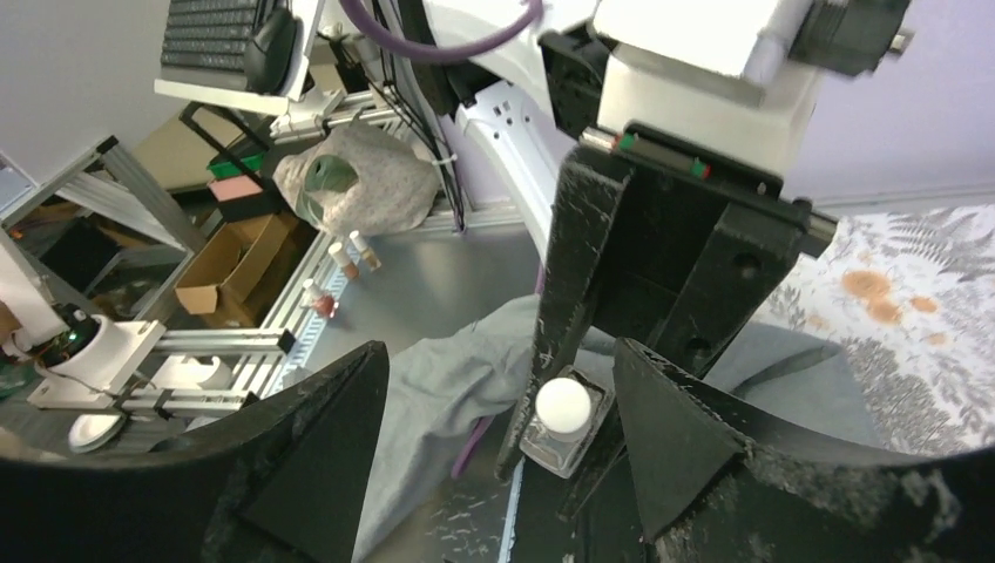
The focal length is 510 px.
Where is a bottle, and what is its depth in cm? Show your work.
Position in the image: (371, 258)
Edges: (352, 233), (377, 268)
Size in the image = √((377 − 352)² + (268 − 233)²) = 43 px
Actual size ≈ 6.8 cm
Depth = focal length × actual size / size in the image = 510 × 6.8 / 43 = 80.7 cm
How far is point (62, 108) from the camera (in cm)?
172.2
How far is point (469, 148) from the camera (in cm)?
78.7
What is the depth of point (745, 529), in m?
0.066
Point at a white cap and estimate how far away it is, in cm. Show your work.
Position in the image: (561, 399)
Edges: (554, 435), (572, 378)
Size in the image = √((572 − 554)² + (435 − 378)²) = 60 px
Actual size ≈ 1.6 cm
Depth = focal length × actual size / size in the image = 510 × 1.6 / 60 = 13.6 cm
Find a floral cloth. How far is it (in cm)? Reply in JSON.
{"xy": [893, 296], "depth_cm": 54.8}
